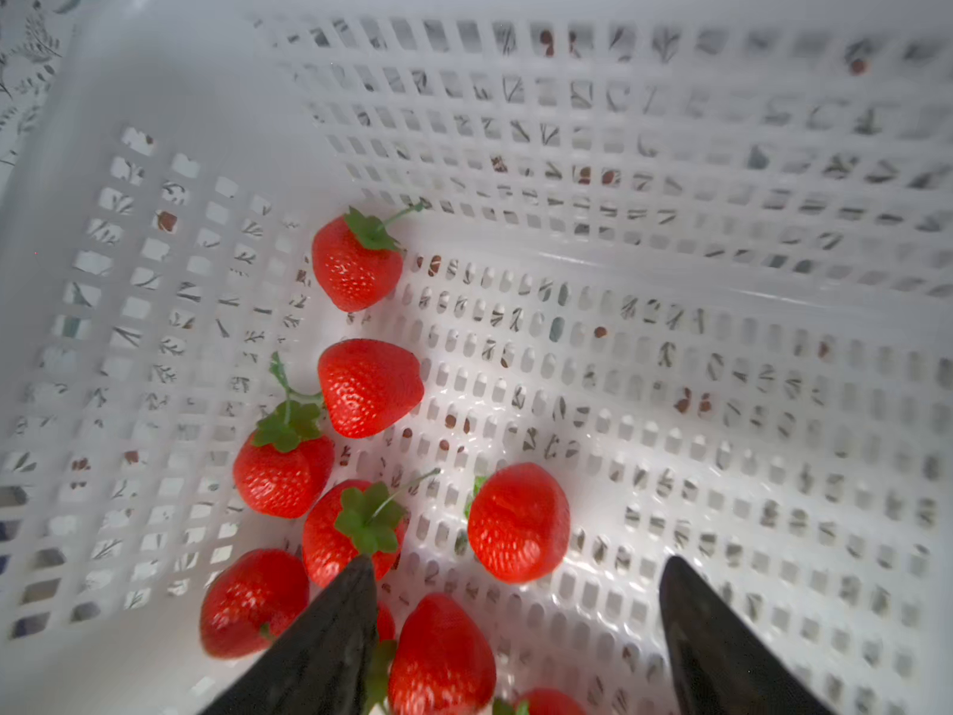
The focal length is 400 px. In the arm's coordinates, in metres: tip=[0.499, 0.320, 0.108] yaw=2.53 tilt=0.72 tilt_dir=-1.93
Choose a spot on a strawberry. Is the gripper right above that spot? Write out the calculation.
Strawberry: at (521, 512)
Spot straight below the gripper: (554, 537)
Offset right in the image ≈ -0.012 m
Offset up in the image ≈ 0.008 m
Image right, in the arm's axes = (cos(yaw), sin(yaw)) = (cos(2.53), sin(2.53)) = (-0.819, 0.574)
Image up, in the arm's axes = (-sin(yaw), cos(yaw)) = (-0.574, -0.819)
Move = offset right × image right + offset up × image up = -0.012 × (-0.819, 0.574) + 0.008 × (-0.574, -0.819) = (0.005, -0.013) m
New position = tip + move = (0.499, 0.320) + (0.005, -0.013) = (0.504, 0.307) m
Length of the move = √(0.005² + (-0.013)²) = 0.014 m
Lined up (within 0.02 m)? 0.014 < 0.02, so yes
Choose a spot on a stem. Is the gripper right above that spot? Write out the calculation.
Stem: at (433, 472)
Spot straight below the gripper: (554, 537)
Offset right in the image ≈ -0.061 m
Offset up in the image ≈ 0.019 m
Image right, in the arm's axes = (cos(yaw), sin(yaw)) = (cos(2.53), sin(2.53)) = (-0.819, 0.574)
Image up, in the arm's axes = (-sin(yaw), cos(yaw)) = (-0.574, -0.819)
Move = offset right × image right + offset up × image up = -0.061 × (-0.819, 0.574) + 0.019 × (-0.574, -0.819) = (0.039, -0.051) m
New position = tip + move = (0.499, 0.320) + (0.039, -0.051) = (0.538, 0.269) m
Length of the move = √(0.039² + (-0.051)²) = 0.064 m
Lined up (within 0.02 m)? 0.064 ≥ 0.02, so no
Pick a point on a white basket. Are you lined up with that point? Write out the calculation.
White basket: at (751, 294)
Spot straight below the gripper: (554, 537)
Offset right in the image ≈ 0.080 m
Offset up in the image ≈ 0.088 m
Image right, in the arm's axes = (cos(yaw), sin(yaw)) = (cos(2.53), sin(2.53)) = (-0.819, 0.574)
Image up, in the arm's axes = (-sin(yaw), cos(yaw)) = (-0.574, -0.819)
Move = offset right × image right + offset up × image up = 0.080 × (-0.819, 0.574) + 0.088 × (-0.574, -0.819) = (-0.116, -0.026) m
New position = tip + move = (0.499, 0.320) + (-0.116, -0.026) = (0.383, 0.294) m
Length of the move = √((-0.116)² + (-0.026)²) = 0.119 m
Lined up (within 0.02 m)? 0.119 ≥ 0.02, so no
